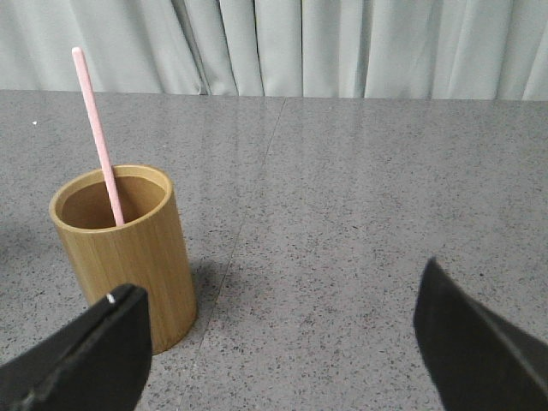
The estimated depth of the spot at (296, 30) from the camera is 693 millimetres.
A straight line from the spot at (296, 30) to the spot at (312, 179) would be 294 millimetres long.
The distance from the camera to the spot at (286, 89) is 759 millimetres.
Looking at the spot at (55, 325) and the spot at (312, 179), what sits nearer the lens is the spot at (55, 325).
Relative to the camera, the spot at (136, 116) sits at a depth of 720 millimetres.
